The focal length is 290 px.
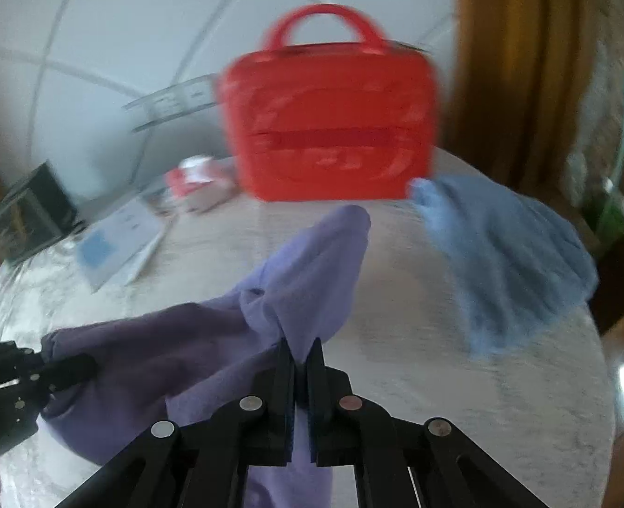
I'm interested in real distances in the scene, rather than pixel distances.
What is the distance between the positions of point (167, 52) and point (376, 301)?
67.0 cm

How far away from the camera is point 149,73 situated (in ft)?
1.617

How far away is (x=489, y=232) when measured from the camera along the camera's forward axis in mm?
324

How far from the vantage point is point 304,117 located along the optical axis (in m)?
0.329

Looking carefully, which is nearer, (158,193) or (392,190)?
(392,190)

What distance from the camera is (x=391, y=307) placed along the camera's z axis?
327mm

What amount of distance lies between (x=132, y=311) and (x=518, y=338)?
0.518 metres

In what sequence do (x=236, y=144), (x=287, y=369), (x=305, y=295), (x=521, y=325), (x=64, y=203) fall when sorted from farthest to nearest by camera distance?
1. (x=64, y=203)
2. (x=236, y=144)
3. (x=521, y=325)
4. (x=305, y=295)
5. (x=287, y=369)

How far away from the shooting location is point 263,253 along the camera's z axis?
0.399m

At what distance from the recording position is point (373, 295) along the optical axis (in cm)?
34.0

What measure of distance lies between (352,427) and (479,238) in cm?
32.7

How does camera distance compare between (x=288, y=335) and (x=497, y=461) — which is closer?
(x=288, y=335)

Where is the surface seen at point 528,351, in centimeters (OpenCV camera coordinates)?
(27.1, 11.6, 26.4)

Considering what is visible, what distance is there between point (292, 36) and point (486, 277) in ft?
2.002

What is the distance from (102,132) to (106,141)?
0.100 ft

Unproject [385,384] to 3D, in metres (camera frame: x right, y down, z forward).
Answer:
(0.077, 0.135, 0.269)

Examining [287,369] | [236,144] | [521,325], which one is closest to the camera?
[287,369]

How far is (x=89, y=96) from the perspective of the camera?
18.53 inches

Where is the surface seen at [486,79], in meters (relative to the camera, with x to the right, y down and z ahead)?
(0.478, -0.480, 0.565)

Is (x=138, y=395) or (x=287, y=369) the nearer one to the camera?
(x=287, y=369)

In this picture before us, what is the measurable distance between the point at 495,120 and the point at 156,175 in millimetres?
998

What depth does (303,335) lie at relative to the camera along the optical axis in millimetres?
112

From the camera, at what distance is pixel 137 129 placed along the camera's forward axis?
0.586 meters
